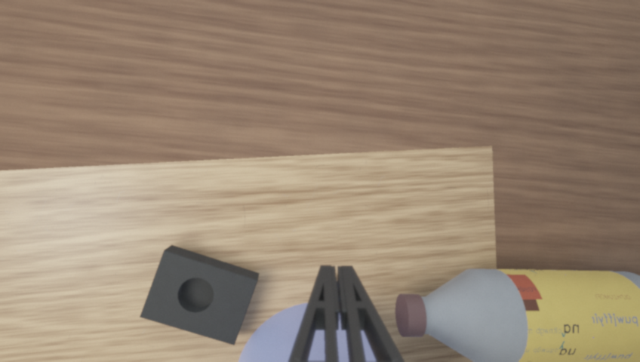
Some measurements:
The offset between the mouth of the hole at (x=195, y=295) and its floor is 1.0 centimeters.
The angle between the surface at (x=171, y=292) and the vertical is 90°.
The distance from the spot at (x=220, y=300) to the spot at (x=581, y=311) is 25.4 centimeters.
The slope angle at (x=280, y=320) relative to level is 89°.
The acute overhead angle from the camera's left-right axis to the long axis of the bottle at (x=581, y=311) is 3°.
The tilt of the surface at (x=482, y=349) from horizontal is 39°.
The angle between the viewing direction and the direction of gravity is 7°.
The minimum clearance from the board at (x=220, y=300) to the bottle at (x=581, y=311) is 10.7 centimeters.
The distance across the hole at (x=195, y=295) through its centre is 2.6 centimeters.
